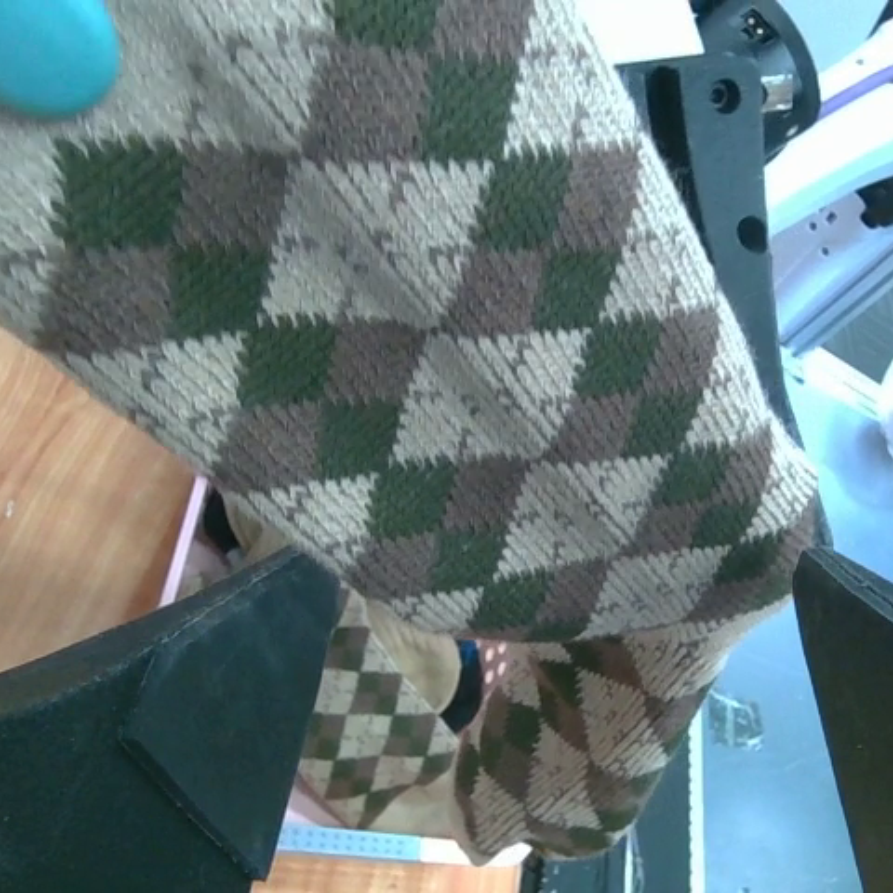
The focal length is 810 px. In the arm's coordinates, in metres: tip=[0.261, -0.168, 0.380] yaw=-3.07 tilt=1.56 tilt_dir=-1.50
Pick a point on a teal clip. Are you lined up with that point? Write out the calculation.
Teal clip: pixel (26, 51)
Going straight down, the gripper lands at: (561, 554)
Gap right in the image ≈ -0.090 m
Gap up in the image ≈ -0.002 m
Image right, in the arm's axes = (cos(yaw), sin(yaw)) = (cos(-3.07), sin(-3.07)) = (-0.997, -0.072)
Image up, in the arm's axes = (-sin(yaw), cos(yaw)) = (0.072, -0.997)
Move = gap right · image right + gap up · image up = -0.090 · (-0.997, -0.072) + (-0.002) · (0.072, -0.997) = (0.090, 0.008) m
Target = tip + move = (0.261, -0.168) + (0.090, 0.008) = (0.351, -0.160) m
Distance to move = √(0.090² + 0.008²) = 0.090 m
Lined up (within 0.02 m)? 0.090 ≥ 0.02, so no
